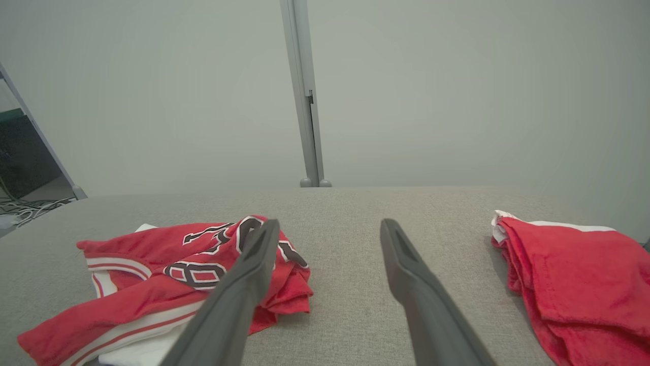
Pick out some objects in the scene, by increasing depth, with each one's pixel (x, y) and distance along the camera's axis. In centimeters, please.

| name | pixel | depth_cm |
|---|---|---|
| red sports jersey | [150, 282] | 22.4 |
| white cloth | [499, 234] | 27.7 |

